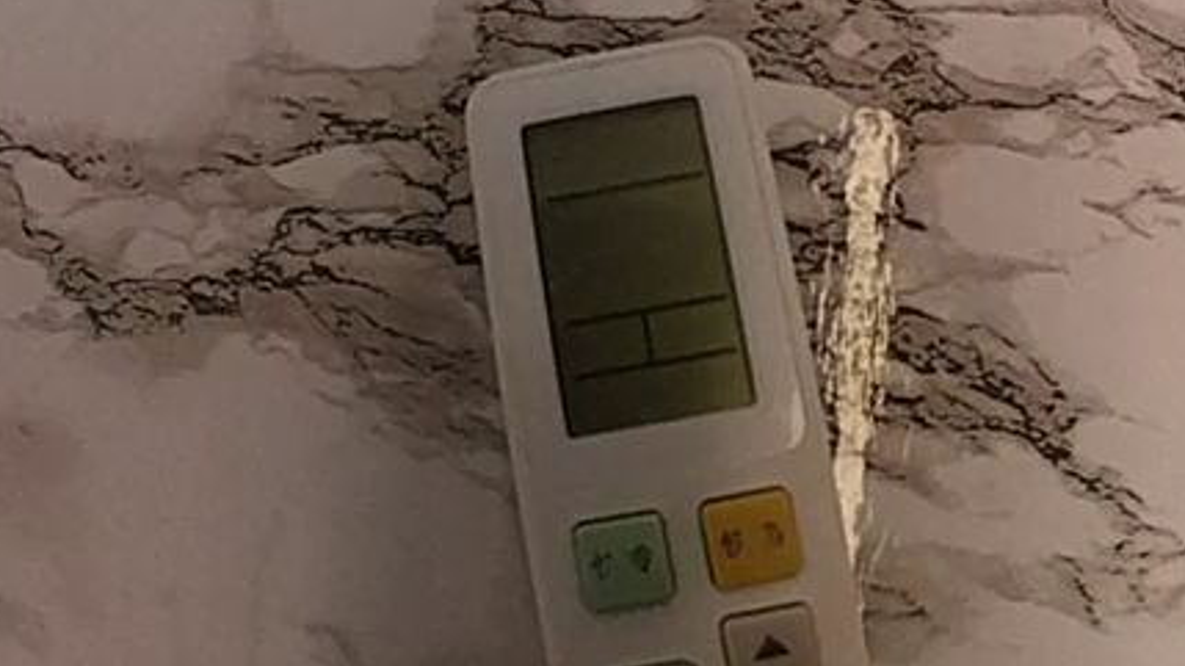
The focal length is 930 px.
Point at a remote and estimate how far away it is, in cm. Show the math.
Position in the image: (694, 584)
Opposite edges: (532, 569), (838, 509)
Size in the image = sqrt((838 - 532)^2 + (569 - 509)^2) = 312 px
True size: about 3.5 cm
Depth = focal length * true size / size in the image = 930 * 3.5 / 312 = 10.4 cm
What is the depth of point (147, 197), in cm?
12.6
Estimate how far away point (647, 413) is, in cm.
10.3
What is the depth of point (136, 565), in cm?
11.9
